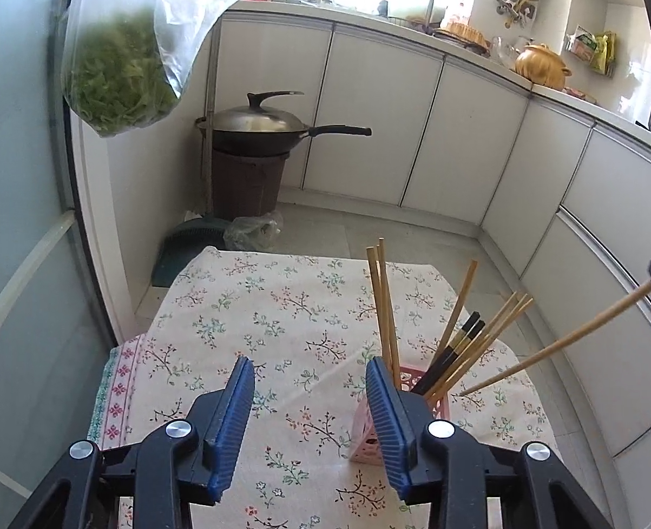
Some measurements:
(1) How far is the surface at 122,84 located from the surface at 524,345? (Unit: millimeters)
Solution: 1173 millimeters
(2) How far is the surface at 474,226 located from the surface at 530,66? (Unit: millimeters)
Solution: 775 millimeters
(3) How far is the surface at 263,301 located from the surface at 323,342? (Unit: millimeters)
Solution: 111 millimeters
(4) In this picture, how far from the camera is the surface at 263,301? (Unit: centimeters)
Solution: 48.7 centimeters
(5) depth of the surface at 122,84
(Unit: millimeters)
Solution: 164 millimeters
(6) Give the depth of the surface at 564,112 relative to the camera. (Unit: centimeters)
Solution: 85.7 centimeters
